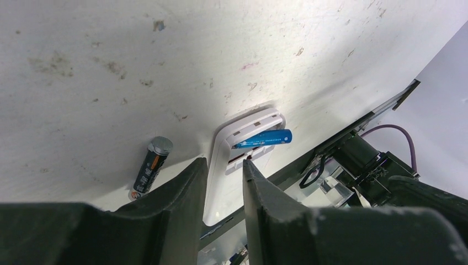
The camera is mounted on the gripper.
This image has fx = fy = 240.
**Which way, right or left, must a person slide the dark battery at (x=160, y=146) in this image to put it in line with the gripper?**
Right

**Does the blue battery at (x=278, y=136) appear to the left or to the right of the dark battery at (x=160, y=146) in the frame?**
Right

